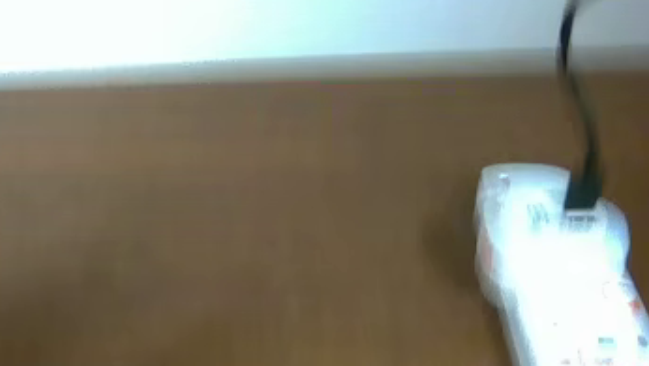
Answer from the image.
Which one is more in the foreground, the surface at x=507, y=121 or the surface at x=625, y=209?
surface at x=625, y=209

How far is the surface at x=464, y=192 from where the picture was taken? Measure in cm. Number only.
44.0

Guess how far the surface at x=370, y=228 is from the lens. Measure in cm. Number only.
41.3

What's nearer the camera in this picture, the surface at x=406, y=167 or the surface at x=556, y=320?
surface at x=556, y=320

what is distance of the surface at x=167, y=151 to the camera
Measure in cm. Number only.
47.5

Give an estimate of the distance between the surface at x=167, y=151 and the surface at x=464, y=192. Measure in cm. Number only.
22.5

